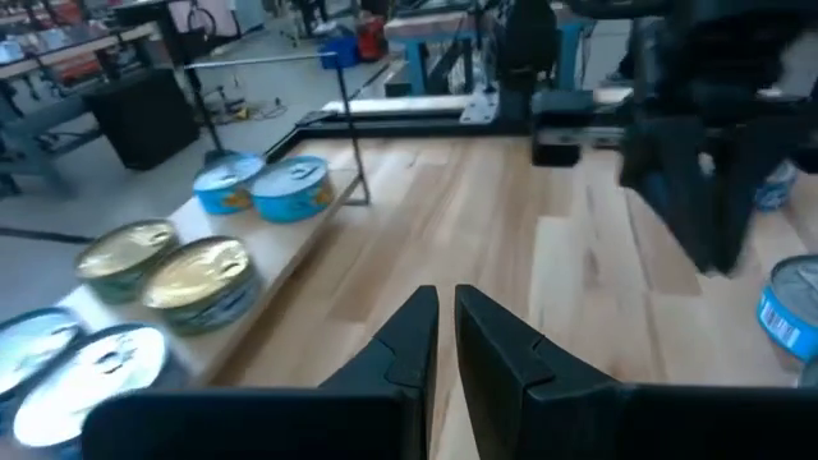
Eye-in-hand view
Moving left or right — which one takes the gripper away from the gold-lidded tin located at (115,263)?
right

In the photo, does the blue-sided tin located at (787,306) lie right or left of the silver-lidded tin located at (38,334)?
right

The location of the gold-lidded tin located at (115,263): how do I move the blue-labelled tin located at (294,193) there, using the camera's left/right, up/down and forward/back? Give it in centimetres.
left by 13.8 centimeters, down by 6.6 centimeters, back by 5.7 centimeters

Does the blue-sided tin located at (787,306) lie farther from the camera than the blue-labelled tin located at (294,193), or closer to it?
closer

